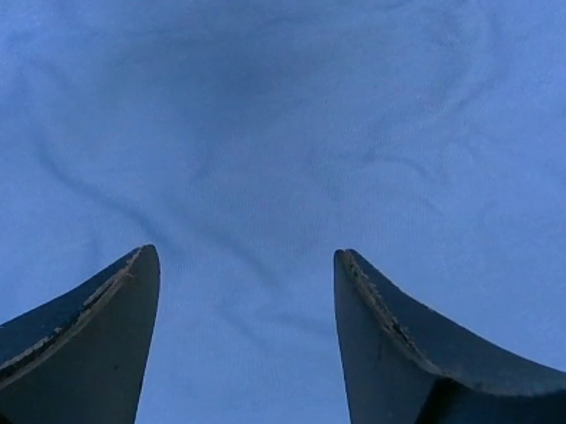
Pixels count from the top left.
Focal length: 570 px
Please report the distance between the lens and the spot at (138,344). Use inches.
Approx. 5.0 in
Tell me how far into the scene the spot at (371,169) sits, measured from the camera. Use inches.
Approx. 9.2 in
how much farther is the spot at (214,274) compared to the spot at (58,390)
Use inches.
Approx. 6.7 in
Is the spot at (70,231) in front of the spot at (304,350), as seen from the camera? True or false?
True
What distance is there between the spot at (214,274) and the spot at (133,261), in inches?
Approx. 4.9 in
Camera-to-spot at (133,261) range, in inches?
Approx. 5.0 in
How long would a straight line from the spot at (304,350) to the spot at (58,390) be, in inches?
Approx. 7.9 in
